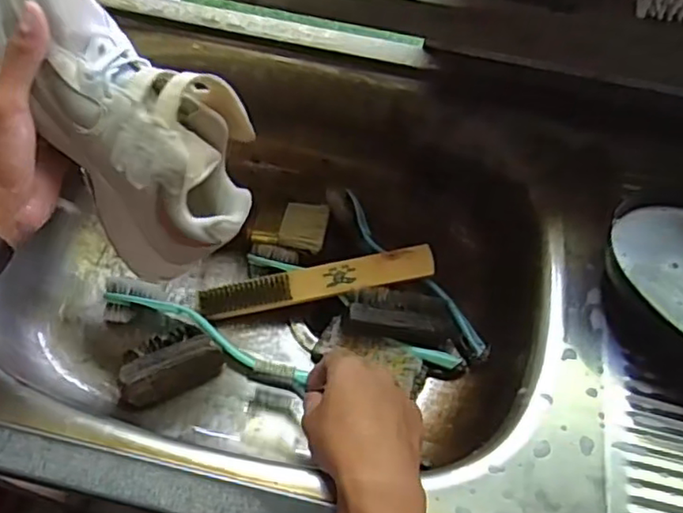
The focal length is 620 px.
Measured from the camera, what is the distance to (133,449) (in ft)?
1.355

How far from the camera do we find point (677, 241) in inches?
20.46

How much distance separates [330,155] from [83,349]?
32.7 cm

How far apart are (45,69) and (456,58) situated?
389 mm

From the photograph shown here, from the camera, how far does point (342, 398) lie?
1.395 ft

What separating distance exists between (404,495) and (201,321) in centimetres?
28.7

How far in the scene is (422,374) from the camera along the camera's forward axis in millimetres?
585

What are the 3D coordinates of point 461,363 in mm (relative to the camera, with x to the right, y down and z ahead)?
(109, 99, 583)

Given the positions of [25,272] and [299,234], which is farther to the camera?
[299,234]

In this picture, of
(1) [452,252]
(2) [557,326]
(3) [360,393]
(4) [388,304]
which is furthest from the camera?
(1) [452,252]

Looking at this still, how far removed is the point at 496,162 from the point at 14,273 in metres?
0.449

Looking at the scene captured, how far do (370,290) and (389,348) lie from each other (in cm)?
5.7

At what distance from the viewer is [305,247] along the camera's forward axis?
0.613 metres

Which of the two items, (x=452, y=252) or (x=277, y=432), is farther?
(x=452, y=252)

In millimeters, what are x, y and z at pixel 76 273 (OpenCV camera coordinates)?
(-262, 17, 593)

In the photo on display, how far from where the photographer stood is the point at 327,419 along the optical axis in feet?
1.375

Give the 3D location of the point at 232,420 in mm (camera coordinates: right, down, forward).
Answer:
(-101, 150, 558)

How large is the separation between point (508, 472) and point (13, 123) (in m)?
0.403

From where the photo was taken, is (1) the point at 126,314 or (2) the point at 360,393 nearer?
(2) the point at 360,393

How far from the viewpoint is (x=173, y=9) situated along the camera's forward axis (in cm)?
62.1

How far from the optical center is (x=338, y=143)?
673 mm

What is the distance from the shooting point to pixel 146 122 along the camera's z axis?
410 millimetres

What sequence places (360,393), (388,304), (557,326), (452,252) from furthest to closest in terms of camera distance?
(452,252)
(388,304)
(557,326)
(360,393)
